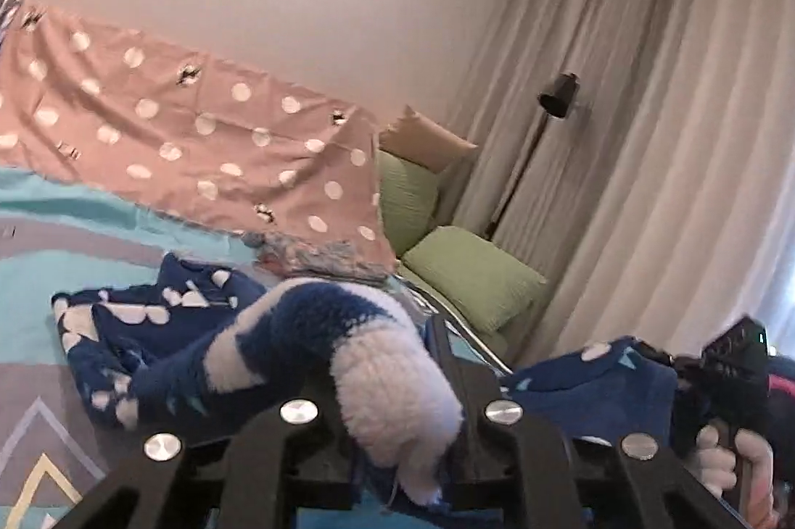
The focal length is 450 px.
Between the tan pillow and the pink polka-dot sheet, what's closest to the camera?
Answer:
The pink polka-dot sheet.
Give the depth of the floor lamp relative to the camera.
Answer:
Approximately 148 cm.
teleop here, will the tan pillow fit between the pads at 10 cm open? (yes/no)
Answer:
No.
